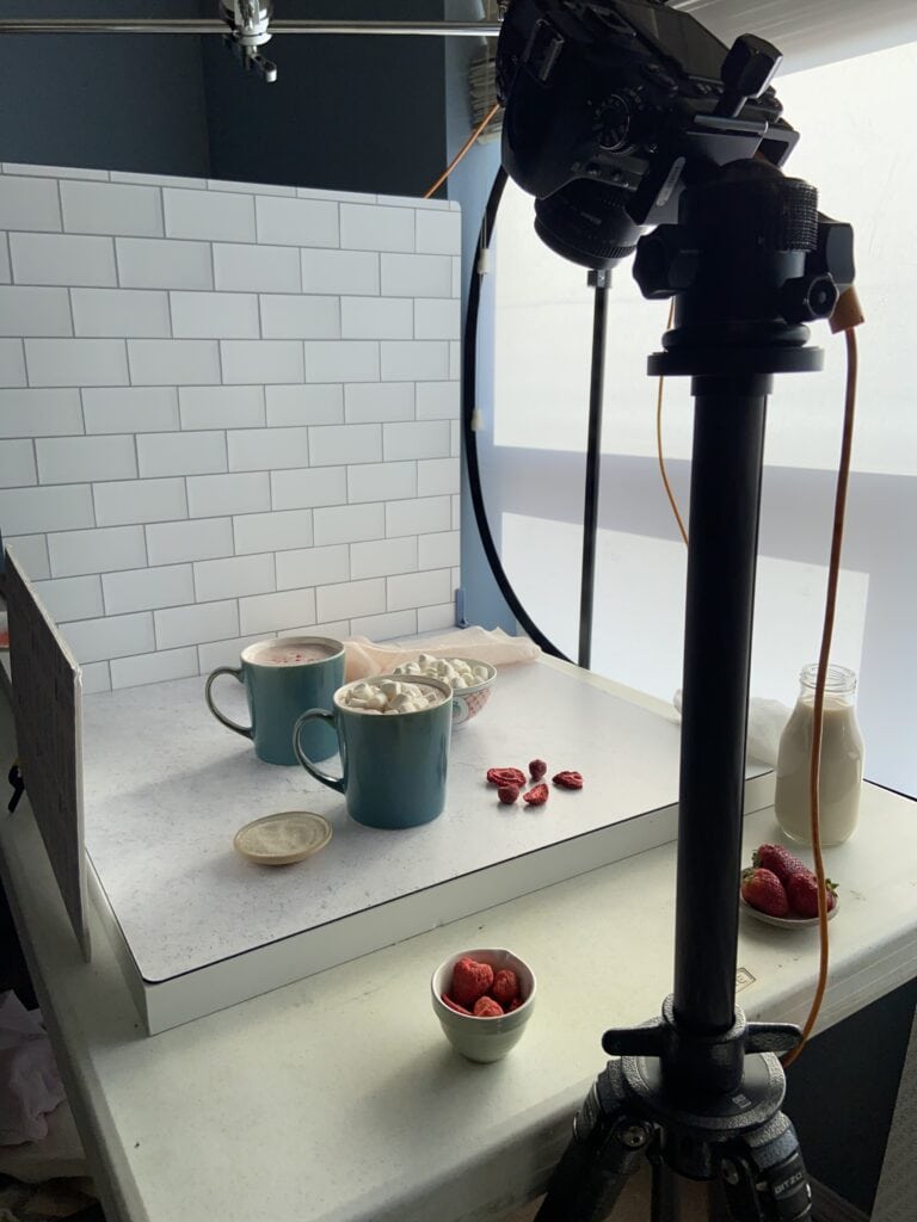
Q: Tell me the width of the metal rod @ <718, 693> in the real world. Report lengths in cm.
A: about 3.3 cm
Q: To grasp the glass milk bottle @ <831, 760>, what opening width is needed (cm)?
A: about 6.7 cm
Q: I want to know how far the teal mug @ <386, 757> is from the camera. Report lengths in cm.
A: about 94.1 cm
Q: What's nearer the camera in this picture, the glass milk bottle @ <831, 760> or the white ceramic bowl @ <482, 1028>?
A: the white ceramic bowl
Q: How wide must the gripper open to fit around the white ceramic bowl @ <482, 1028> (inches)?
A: about 2.7 in
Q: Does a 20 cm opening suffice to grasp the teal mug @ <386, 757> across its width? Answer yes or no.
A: yes
